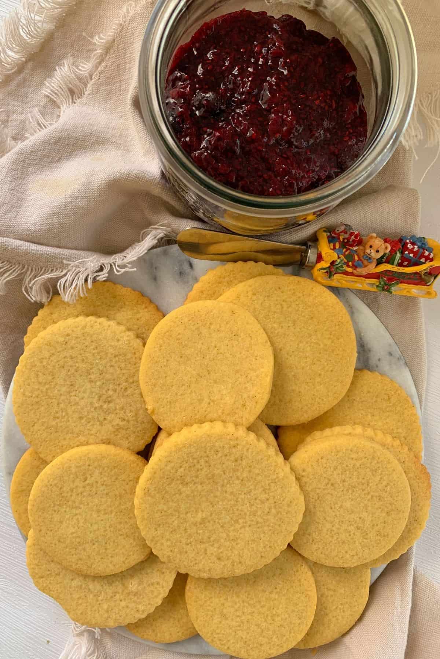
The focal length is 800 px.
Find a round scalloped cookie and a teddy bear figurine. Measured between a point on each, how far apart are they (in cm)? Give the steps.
Round scalloped cookie: pixel (217, 502), depth ≈ 37.0 cm
Teddy bear figurine: pixel (369, 253), depth ≈ 37.9 cm
Gap in the image plane ≈ 13.6 cm
Depth gap = 37.9 - 37.0 = 0.9 cm
Straight-line distance = sqrt(gap in the image plane^2 + depth gap^2) = sqrt(13.6^2 + 0.9^2) = 13.6 cm
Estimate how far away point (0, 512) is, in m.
0.443
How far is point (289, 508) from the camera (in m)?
0.371
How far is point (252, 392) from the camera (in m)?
0.366
